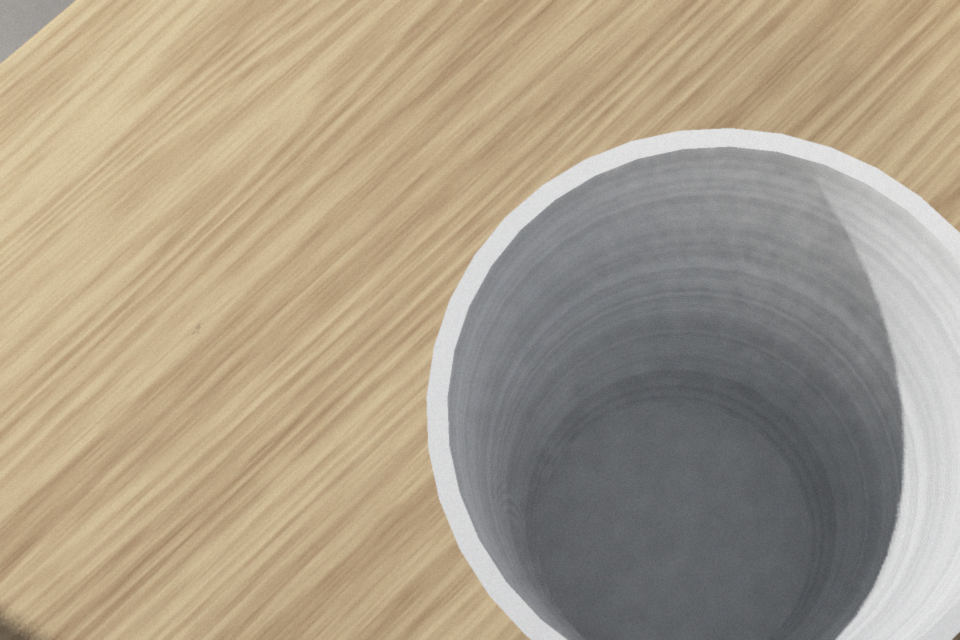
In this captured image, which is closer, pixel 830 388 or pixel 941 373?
pixel 941 373

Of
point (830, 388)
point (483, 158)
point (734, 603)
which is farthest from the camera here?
point (483, 158)

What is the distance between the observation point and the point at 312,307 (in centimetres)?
35.2

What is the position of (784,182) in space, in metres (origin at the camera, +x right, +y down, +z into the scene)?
(0.047, -0.021, 0.255)

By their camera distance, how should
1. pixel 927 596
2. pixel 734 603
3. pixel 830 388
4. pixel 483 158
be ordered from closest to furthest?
pixel 927 596, pixel 830 388, pixel 734 603, pixel 483 158

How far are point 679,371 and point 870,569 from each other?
59 millimetres

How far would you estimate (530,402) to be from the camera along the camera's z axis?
297 millimetres

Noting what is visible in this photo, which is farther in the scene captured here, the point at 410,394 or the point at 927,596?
the point at 410,394

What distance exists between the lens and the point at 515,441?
29.6 centimetres

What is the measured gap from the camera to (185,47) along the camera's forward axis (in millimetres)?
372

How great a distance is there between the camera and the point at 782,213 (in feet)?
0.862

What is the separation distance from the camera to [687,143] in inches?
9.78

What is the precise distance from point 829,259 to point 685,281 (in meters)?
0.029

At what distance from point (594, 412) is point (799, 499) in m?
0.045

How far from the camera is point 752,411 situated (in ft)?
1.085

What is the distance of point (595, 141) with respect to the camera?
36.2cm

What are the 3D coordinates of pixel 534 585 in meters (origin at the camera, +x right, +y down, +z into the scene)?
(0.010, 0.047, 0.295)

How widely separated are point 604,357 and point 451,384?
0.076 m

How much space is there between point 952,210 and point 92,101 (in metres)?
0.190

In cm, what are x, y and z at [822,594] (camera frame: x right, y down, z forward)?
(6.4, 5.1, 30.9)

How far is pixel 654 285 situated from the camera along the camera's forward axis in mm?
289

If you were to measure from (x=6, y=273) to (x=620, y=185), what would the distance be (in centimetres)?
16.2

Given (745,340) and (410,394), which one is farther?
(410,394)
